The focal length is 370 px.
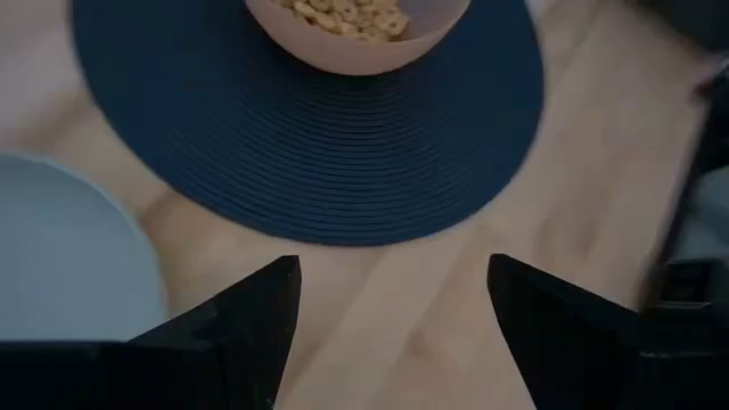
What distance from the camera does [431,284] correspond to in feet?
0.85

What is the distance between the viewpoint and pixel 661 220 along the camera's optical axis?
334 millimetres

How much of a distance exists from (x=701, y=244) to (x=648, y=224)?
0.194 feet

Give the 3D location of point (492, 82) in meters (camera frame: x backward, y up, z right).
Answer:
(-0.324, 0.111, 0.110)

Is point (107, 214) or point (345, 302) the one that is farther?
point (345, 302)

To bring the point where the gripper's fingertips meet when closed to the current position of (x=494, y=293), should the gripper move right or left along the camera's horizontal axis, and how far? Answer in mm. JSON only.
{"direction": "right", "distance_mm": 25}

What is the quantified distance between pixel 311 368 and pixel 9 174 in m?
0.20

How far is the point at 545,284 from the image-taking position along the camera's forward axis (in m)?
0.08

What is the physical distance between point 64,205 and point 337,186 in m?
0.16

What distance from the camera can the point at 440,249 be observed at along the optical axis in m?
0.27

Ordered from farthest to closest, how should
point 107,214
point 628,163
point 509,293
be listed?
1. point 628,163
2. point 107,214
3. point 509,293

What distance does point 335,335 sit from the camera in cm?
23.4

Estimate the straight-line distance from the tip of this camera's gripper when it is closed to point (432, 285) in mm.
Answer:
159

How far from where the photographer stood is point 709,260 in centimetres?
27.5

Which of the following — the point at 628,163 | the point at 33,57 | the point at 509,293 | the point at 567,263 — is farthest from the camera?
the point at 628,163

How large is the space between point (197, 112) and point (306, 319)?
15.7 cm

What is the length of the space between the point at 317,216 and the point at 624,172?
289mm

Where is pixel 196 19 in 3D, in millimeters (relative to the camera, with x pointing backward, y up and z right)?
(-267, 138, -125)

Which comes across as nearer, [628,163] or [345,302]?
[345,302]

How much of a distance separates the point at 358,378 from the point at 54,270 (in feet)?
0.60

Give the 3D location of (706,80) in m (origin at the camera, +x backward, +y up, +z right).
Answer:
(-0.410, 0.144, 0.381)

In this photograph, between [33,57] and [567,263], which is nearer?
[33,57]

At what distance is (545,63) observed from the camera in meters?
0.35

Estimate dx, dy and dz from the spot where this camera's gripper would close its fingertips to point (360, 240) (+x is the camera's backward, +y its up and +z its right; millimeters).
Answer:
(-144, -3, -15)

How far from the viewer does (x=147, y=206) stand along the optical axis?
0.23 metres

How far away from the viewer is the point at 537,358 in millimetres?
82

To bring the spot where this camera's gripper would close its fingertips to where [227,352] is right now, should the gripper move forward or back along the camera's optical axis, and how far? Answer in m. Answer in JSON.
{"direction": "back", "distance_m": 0.050}
